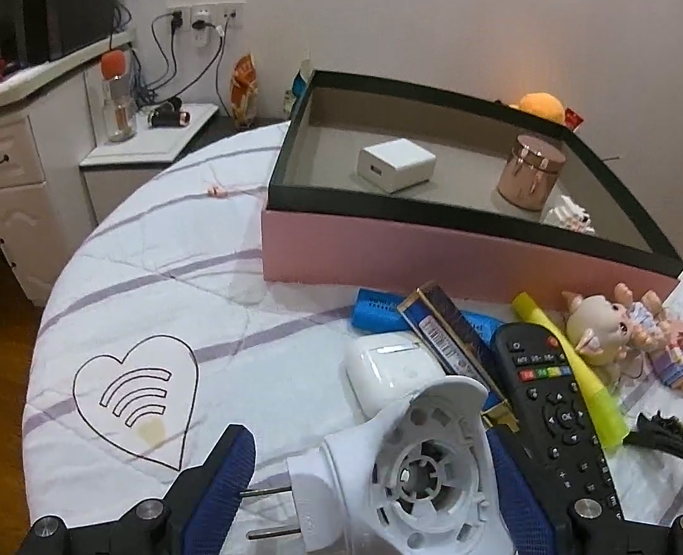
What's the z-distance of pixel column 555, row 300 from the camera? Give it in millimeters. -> Around 219 millimeters.
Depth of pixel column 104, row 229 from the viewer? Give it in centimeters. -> It's about 23.2 centimeters away.
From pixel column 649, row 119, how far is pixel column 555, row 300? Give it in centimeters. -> I'd say 140.8 centimeters.
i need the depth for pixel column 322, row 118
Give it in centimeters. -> The depth is 36.8 centimeters.
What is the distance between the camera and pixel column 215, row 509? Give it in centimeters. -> 7.4 centimeters from the camera.
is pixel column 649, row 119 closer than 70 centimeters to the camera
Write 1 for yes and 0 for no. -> 0
